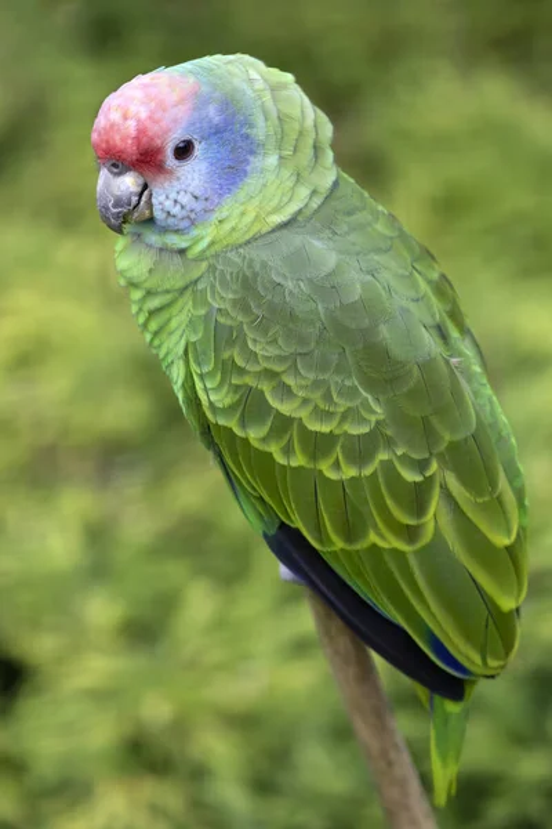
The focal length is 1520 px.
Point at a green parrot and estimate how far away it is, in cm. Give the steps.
Position in the image: (319, 370)
Edge pixels: (159, 72), (451, 791)
Apparent size = √((451 - 159)² + (791 - 72)²) = 776 px
True size ≈ 32.0 cm
Depth = focal length × true size / apparent size = 1520 × 32.0 / 776 = 62.7 cm
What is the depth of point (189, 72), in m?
0.605
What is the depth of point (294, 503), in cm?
64.1
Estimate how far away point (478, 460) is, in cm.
62.9
